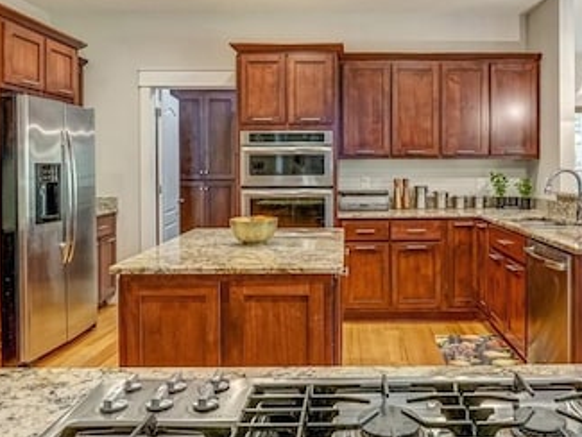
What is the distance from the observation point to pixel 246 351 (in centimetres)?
238

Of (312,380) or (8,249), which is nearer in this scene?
(312,380)

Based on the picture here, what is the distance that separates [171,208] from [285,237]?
9.49ft

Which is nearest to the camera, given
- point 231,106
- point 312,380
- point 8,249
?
point 312,380

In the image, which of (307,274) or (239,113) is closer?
(307,274)

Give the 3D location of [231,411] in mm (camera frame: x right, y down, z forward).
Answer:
(-89, 299, 909)

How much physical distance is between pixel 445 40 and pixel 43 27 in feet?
11.1

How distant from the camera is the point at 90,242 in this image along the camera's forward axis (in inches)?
166

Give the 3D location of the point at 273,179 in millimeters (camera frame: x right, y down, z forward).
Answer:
(-137, -332, 4630)

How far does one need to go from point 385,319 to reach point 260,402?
12.5ft

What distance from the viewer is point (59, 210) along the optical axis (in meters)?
3.85

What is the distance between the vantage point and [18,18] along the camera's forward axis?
359 centimetres

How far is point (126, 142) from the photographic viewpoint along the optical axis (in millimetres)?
5285

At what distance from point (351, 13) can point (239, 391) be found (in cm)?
463

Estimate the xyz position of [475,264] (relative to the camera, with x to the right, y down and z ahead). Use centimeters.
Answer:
(152, 37, 449)

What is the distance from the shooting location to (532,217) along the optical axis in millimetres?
4191

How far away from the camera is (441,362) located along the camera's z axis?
11.8ft

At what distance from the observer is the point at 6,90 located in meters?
3.53

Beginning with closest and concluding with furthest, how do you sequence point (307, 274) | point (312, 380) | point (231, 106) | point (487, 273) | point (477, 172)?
point (312, 380) → point (307, 274) → point (487, 273) → point (477, 172) → point (231, 106)

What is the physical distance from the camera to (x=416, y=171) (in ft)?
17.0

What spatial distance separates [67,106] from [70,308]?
1.40 metres

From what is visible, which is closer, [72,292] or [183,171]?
[72,292]

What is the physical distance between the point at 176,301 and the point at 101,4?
3.56 metres
